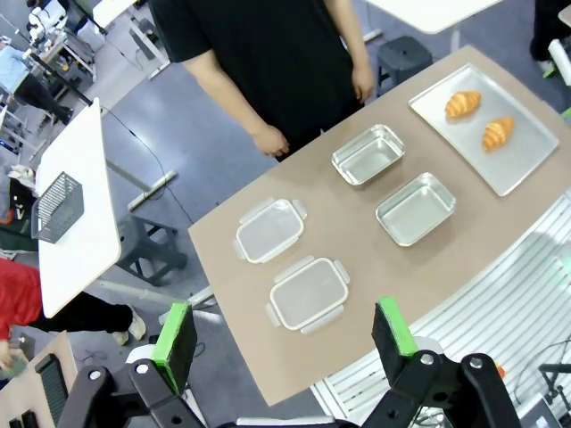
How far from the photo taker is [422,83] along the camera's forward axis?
0.925 meters

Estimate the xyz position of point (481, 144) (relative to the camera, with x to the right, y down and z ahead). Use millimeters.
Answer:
(557, -211, 789)

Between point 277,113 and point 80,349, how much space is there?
2448 millimetres

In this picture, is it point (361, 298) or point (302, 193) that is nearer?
point (361, 298)

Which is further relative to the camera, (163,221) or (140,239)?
(163,221)

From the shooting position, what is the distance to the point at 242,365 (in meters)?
1.689

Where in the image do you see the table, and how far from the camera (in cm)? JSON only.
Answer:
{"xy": [356, 240], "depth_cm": 82.1}

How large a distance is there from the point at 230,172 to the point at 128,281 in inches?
43.04

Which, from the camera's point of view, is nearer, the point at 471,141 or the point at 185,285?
the point at 471,141

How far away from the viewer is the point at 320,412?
1.460 meters

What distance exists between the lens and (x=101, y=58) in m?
3.900

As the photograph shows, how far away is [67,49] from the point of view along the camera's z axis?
10.558ft

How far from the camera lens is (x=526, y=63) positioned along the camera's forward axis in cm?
171.0

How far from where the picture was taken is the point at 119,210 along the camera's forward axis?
245.7cm

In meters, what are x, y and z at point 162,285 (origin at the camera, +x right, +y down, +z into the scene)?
(-0.820, 0.448, 2.036)

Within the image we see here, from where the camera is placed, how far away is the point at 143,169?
8.325 ft

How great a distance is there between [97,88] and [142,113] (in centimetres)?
139.9

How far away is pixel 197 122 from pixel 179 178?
1.716 feet
